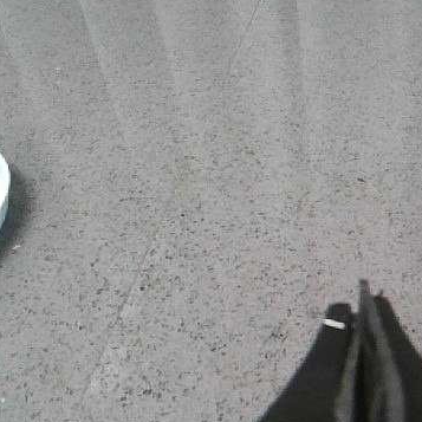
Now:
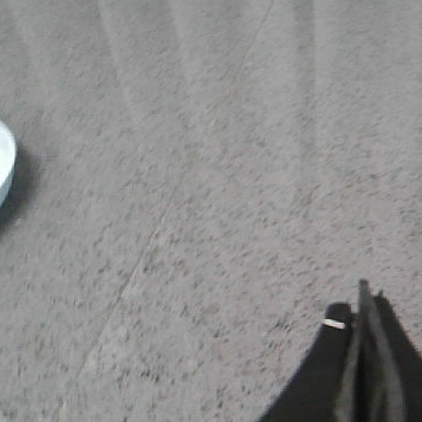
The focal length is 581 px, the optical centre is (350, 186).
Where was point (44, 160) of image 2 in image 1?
[38, 182]
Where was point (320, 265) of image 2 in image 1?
[312, 272]
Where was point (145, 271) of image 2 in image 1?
[143, 289]
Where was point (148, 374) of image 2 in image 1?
[150, 391]
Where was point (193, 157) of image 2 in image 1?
[184, 171]
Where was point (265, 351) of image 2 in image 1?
[261, 362]
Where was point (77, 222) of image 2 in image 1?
[74, 243]
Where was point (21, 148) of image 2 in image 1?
[15, 171]
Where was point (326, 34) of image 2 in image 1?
[311, 36]
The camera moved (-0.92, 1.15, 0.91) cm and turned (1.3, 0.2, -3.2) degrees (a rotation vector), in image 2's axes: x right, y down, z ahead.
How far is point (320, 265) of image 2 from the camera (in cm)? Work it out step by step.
Same point in image 1: (312, 272)
Lens distortion: small
With the camera's turn undone = (312, 272) rotated by (-1.3, -0.2, 3.2) degrees = (305, 283)
Shift in y = 283 - 265 = 18 px
Pixels from centre = 283 - 186 = 97 px
Depth = (focal length * move down - pixels from centre * move ahead) / shift = (581 * 1.15 - 97 * 0.91) / 18 = (668.15 - 88.27) / 18 = 579.88 / 18 = 32.2 cm
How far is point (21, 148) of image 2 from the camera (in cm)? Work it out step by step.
Same point in image 1: (15, 171)
Lens distortion: small
With the camera's turn undone = (15, 171) rotated by (-1.3, -0.2, 3.2) degrees = (14, 165)
Shift in y = 165 - 148 = 17 px
Pixels from centre = 165 - 186 = -21 px
Depth = (focal length * move down - pixels from centre * move ahead) / shift = (581 * 1.15 - (-21) * 0.91) / 17 = (668.15 - (-19.11)) / 17 = 687.26 / 17 = 40.4 cm
